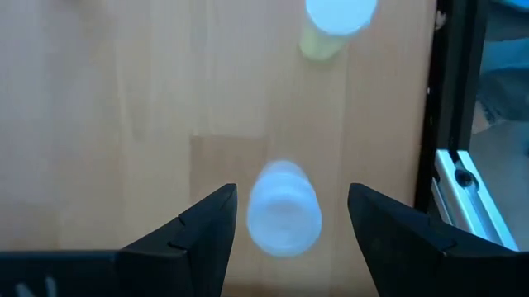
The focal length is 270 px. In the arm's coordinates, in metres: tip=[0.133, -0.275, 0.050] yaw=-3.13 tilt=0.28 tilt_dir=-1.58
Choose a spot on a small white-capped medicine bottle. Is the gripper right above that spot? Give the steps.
Small white-capped medicine bottle: pixel (284, 216)
Spot straight below the gripper: (291, 197)
Gap right in the picture ≈ -0.003 m
Gap up in the picture ≈ -0.007 m
Picture right, in the arm's axes = (cos(yaw), sin(yaw)) = (cos(-3.13), sin(-3.13)) = (-1.000, -0.012)
Picture up, in the arm's axes = (-sin(yaw), cos(yaw)) = (0.012, -1.000)
Move = gap right * picture right + gap up * picture up = -0.003 * (-1.000, -0.012) + (-0.007) * (0.012, -1.000) = (0.003, 0.007) m
New position = tip + move = (0.133, -0.275) + (0.003, 0.007) = (0.136, -0.268) m
Length of the move = sqrt(0.003^2 + 0.007^2) = 0.008 m
Lined up (within 0.02 m)? 0.008 < 0.02, so yes
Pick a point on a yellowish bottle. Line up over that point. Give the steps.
Yellowish bottle: pixel (328, 26)
Spot straight below the gripper: (291, 197)
Gap right in the picture ≈ 0.013 m
Gap up in the picture ≈ 0.065 m
Picture right, in the arm's axes = (cos(yaw), sin(yaw)) = (cos(-3.13), sin(-3.13)) = (-1.000, -0.012)
Picture up, in the arm's axes = (-sin(yaw), cos(yaw)) = (0.012, -1.000)
Move = gap right * picture right + gap up * picture up = 0.013 * (-1.000, -0.012) + 0.065 * (0.012, -1.000) = (-0.012, -0.065) m
New position = tip + move = (0.133, -0.275) + (-0.012, -0.065) = (0.121, -0.340) m
Length of the move = sqrt((-0.012)^2 + (-0.065)^2) = 0.066 m
Lined up before the move (within 0.02 m)? 0.066 >= 0.02, so no
